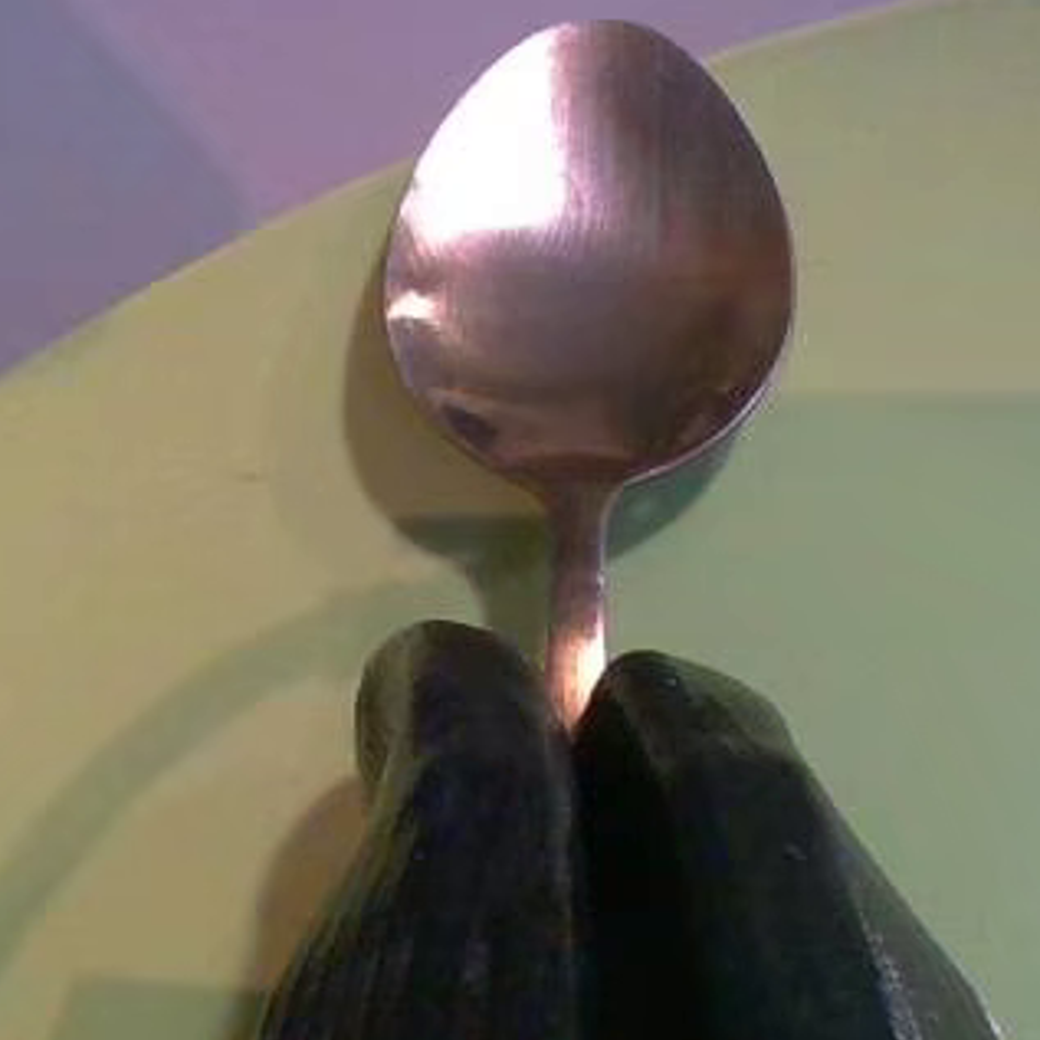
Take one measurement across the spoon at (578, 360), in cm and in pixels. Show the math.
True size: about 3.6 cm
Edge pixels: (388, 253), (717, 439)
Size in pixels = sqrt((717 - 388)^2 + (439 - 253)^2) = 378 px
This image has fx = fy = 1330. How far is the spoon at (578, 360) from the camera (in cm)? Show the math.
Depth = focal length * true size / size in pixels = 1330 * 3.6 / 378 = 12.7 cm
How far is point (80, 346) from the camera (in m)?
0.122
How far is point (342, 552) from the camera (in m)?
0.117
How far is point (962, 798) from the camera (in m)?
0.107
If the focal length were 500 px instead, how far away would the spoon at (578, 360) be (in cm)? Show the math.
Depth = focal length * true size / size in pixels = 500 * 3.6 / 378 = 4.8 cm
